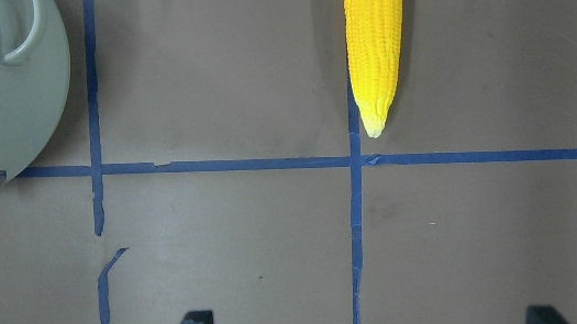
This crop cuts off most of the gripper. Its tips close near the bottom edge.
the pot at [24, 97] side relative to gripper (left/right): left
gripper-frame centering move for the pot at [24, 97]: 24.3 centimeters left; 6.4 centimeters up
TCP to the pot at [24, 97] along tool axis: 22.8 centimeters
